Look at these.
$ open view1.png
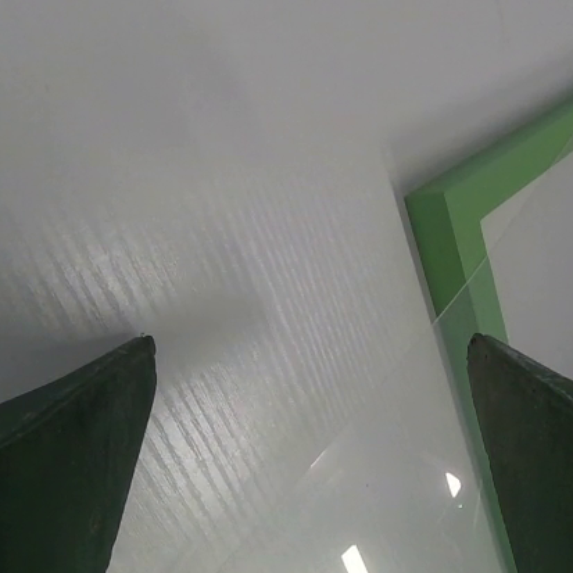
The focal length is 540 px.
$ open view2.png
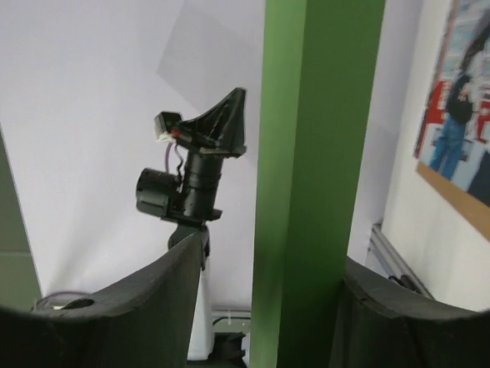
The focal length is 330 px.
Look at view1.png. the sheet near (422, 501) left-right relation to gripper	right
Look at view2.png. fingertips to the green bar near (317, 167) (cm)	7.4
